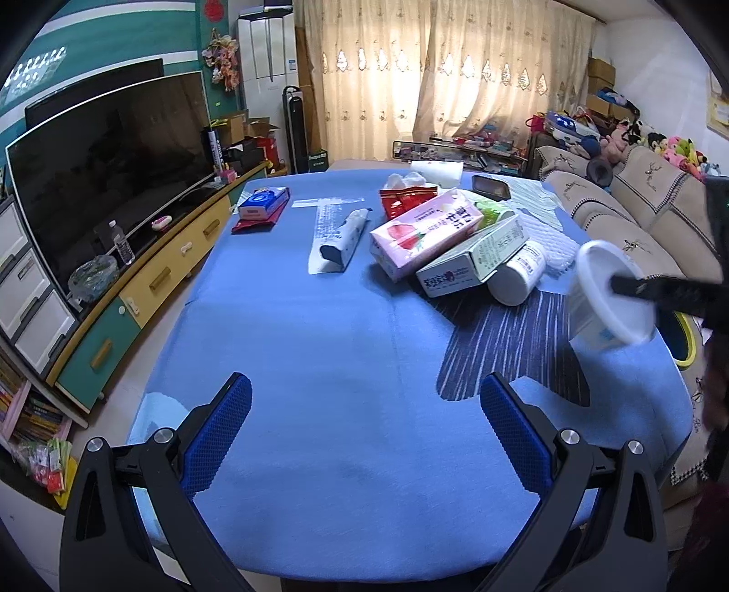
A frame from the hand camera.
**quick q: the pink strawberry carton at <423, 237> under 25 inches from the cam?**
yes

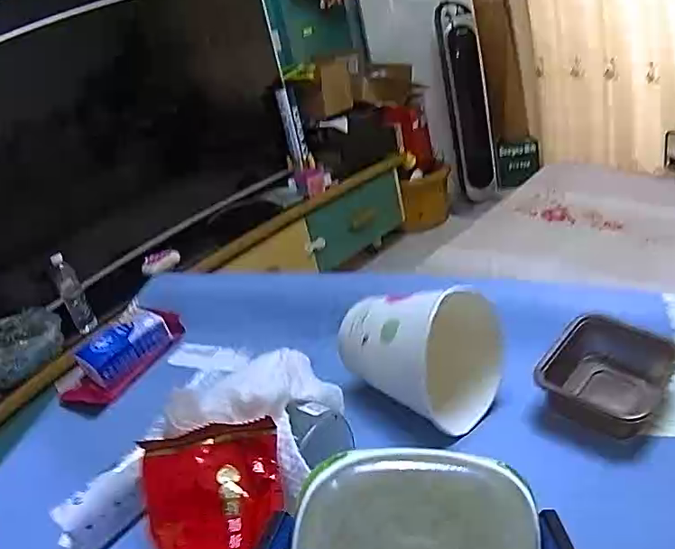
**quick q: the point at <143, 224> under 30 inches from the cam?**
no

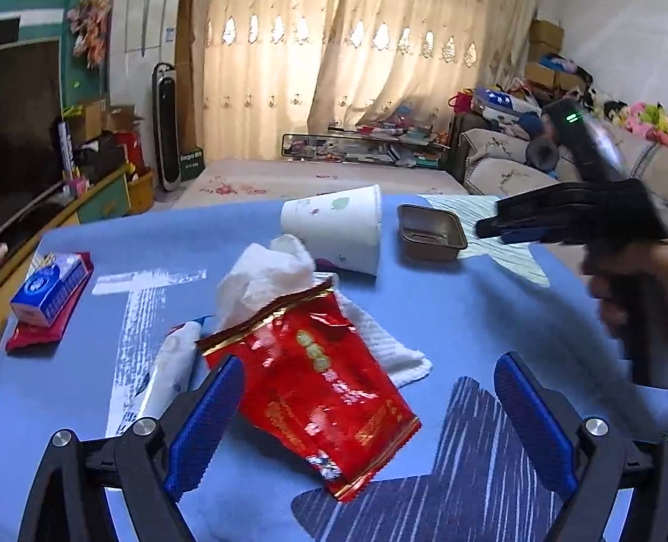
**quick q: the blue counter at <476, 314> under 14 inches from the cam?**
yes

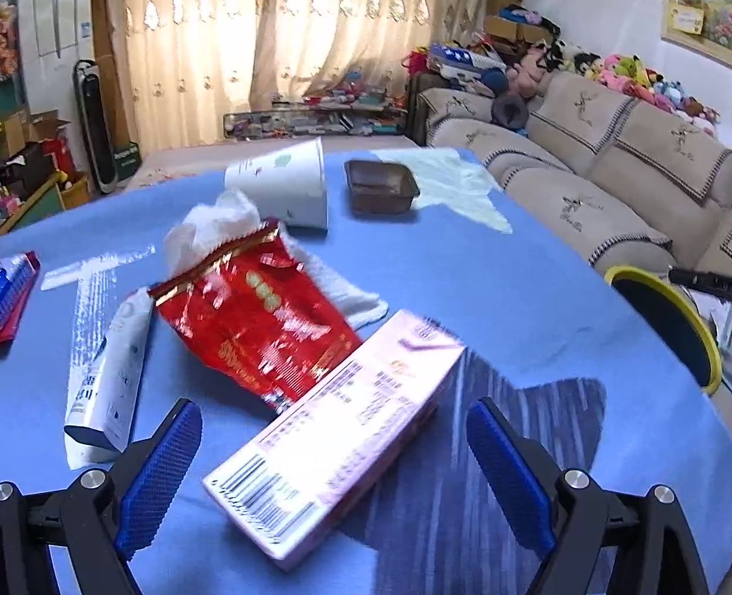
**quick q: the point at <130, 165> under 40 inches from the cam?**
no

